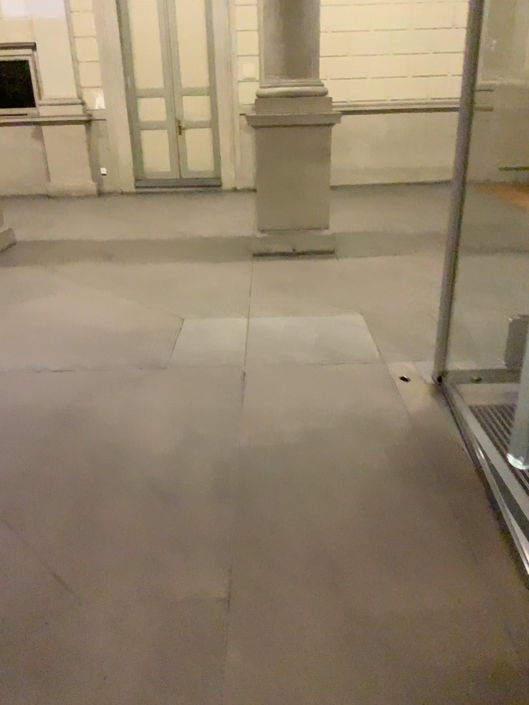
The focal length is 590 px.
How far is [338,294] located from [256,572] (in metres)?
3.04

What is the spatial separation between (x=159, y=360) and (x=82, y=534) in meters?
1.59

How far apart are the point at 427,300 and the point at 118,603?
3434 mm

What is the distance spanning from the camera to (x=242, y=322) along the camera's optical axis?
421 cm

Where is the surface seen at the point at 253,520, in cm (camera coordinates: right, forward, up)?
(-4, 224, -67)

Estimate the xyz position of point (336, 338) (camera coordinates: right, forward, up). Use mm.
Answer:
(480, 3863, 40)

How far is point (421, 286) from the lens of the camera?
4.88 metres

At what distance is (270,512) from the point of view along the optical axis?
2.28 meters

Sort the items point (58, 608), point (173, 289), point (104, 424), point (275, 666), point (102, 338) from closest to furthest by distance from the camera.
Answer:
point (275, 666) → point (58, 608) → point (104, 424) → point (102, 338) → point (173, 289)

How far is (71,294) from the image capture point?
4.91 metres

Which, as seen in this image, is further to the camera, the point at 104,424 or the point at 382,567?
the point at 104,424

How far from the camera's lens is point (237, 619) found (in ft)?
5.92

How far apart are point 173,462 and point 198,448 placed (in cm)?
15

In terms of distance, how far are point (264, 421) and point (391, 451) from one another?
25.7 inches

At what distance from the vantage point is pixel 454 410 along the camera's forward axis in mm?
3014

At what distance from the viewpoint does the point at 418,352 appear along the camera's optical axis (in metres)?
3.65

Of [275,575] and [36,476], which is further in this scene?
[36,476]

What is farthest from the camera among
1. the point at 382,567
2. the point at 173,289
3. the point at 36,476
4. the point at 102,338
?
the point at 173,289

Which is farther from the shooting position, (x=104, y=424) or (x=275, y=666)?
(x=104, y=424)

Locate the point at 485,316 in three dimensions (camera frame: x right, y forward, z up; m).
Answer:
(1.59, 4.20, 0.20)

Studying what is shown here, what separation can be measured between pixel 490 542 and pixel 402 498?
36 centimetres

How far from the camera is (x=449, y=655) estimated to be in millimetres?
1668

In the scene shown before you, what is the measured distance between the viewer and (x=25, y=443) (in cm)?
279
